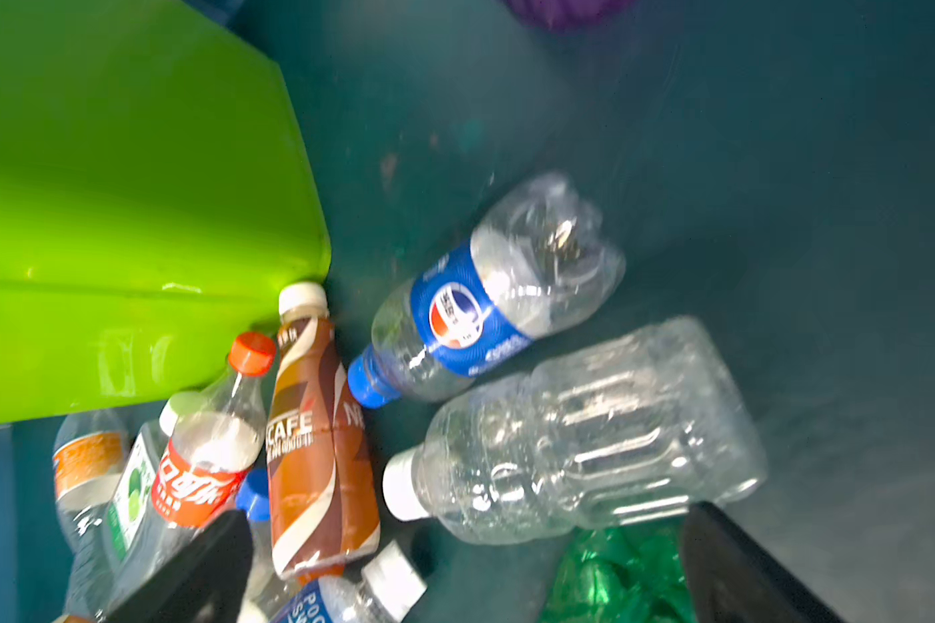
> Left/right offset of the blue cap near (373, 381) with respect to the end effector? (in inches) Just the number. Use signs: + is right.
-1.6
> Left/right offset of the crushed green bottle near (607, 614) with respect to the end effector? (in inches) Just the number. Use signs: + is right.
2.2
> Left/right offset of the white cap near (405, 485) with respect to the end effector? (in inches) Just the number. Positive means right.
-0.8
> Gripper-frame vertical error to the crushed green bottle near (607, 614)? (in inches) Just the number. Use signs: + is down.
3.4
> What's the approach distance from the fingertips to the white cap near (405, 485)? (in inches) Just the number.
3.5
